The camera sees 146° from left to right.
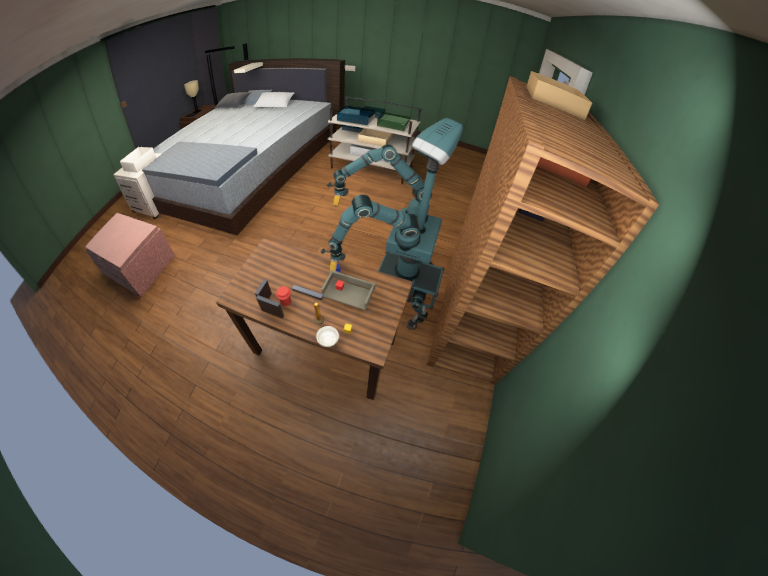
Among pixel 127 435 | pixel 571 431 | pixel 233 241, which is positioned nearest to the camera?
pixel 571 431

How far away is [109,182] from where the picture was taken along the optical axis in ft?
10.490

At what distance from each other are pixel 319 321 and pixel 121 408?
215.1 centimetres

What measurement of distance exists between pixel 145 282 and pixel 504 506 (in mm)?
3651

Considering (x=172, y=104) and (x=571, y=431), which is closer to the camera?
(x=571, y=431)

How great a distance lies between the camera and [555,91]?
4.170 ft

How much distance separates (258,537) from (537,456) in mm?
1873

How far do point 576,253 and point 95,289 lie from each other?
4.672 m

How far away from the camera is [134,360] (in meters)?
2.080

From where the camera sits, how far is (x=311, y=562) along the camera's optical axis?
1391 mm

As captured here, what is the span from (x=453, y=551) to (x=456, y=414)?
1.083m

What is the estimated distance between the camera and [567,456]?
38.38 inches

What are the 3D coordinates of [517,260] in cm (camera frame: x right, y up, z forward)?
(65.5, 13.5, 137.5)

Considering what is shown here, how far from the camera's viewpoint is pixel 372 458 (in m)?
1.909

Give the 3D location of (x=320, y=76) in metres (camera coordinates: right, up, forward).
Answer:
(-0.977, 3.253, 3.772)

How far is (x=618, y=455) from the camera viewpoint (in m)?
0.685

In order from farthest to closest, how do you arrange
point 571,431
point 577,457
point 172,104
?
point 172,104
point 571,431
point 577,457

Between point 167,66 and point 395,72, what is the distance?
399.4cm

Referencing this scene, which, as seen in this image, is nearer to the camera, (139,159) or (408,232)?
(408,232)

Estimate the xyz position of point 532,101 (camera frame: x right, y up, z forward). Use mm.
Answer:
(834, 1047, 1323)

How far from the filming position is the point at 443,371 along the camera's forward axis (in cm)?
236.3

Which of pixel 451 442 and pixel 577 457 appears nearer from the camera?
pixel 577 457

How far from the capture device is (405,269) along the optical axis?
219.2cm
